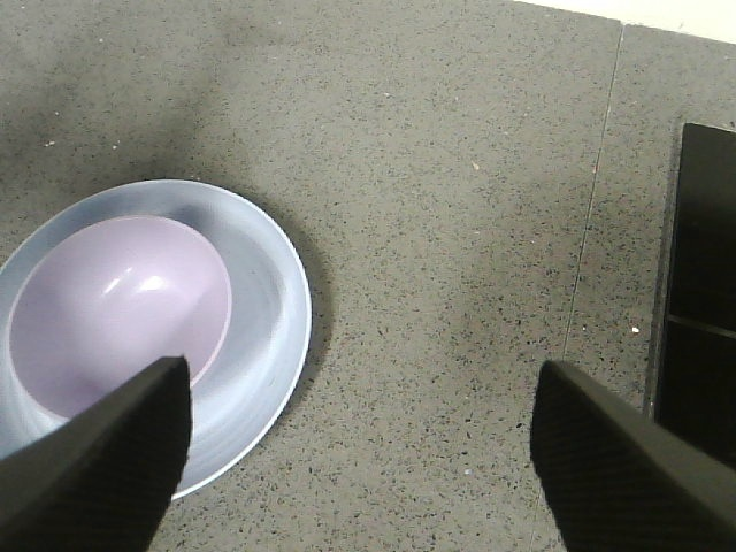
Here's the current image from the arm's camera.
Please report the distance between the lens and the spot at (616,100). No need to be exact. Approximately 49cm
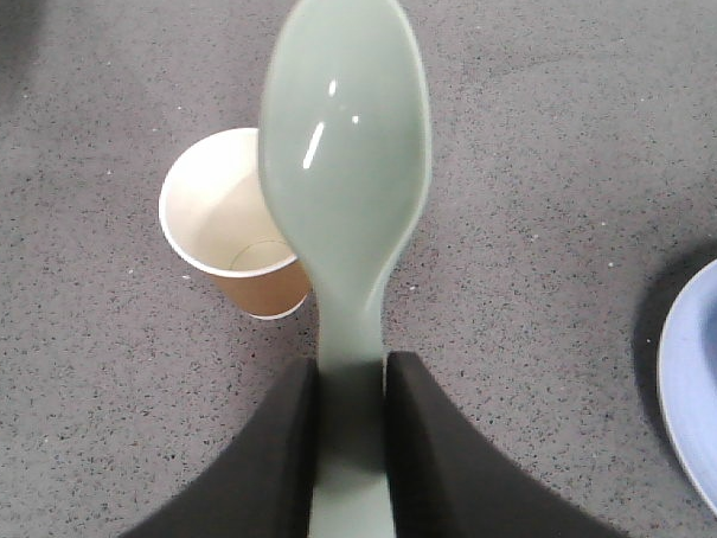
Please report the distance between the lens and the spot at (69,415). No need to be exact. Approximately 38cm
